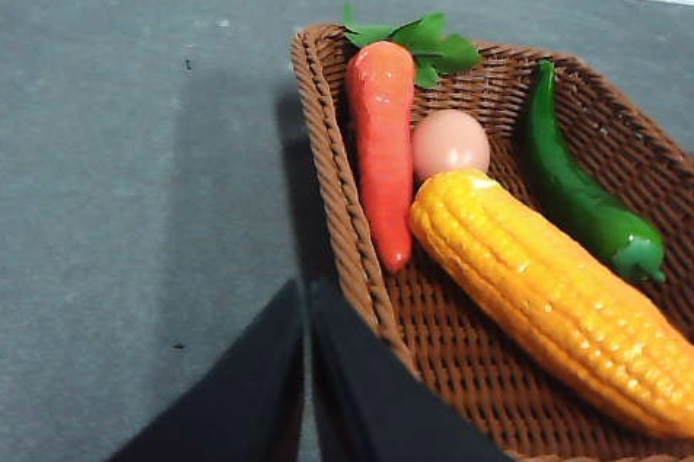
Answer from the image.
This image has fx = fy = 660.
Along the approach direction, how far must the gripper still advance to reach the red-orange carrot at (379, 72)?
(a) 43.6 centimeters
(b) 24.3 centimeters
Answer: (b)
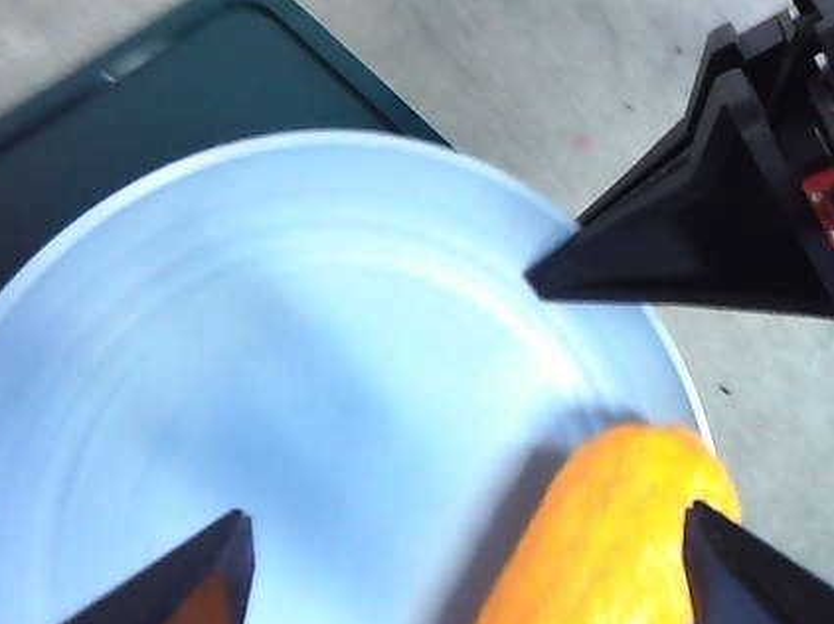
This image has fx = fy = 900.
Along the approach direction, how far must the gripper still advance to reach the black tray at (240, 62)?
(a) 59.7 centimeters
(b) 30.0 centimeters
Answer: (b)
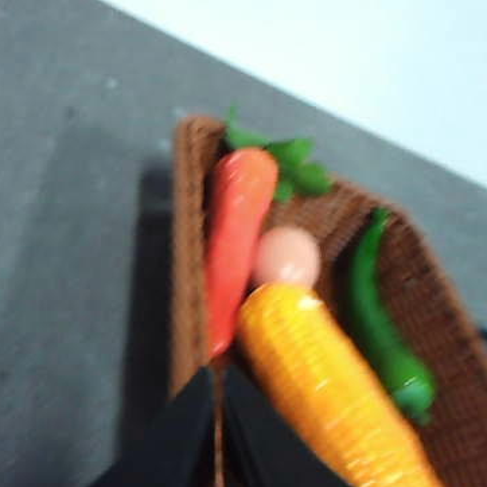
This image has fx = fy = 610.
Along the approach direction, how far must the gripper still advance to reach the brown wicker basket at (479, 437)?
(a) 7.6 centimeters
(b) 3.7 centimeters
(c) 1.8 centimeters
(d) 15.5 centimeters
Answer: (d)
